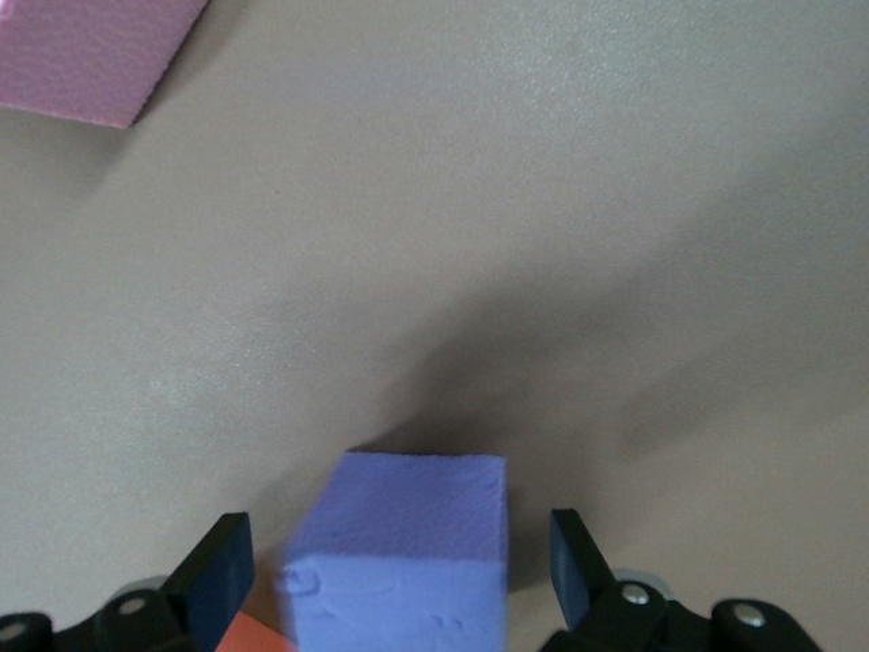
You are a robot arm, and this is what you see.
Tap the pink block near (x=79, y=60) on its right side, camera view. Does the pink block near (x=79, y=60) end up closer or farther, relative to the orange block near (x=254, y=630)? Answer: farther
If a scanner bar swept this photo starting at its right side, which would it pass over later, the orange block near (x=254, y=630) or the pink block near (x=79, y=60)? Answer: the pink block
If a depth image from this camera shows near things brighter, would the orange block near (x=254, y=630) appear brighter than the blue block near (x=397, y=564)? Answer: no
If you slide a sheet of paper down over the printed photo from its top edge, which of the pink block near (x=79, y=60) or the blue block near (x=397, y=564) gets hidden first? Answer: the pink block
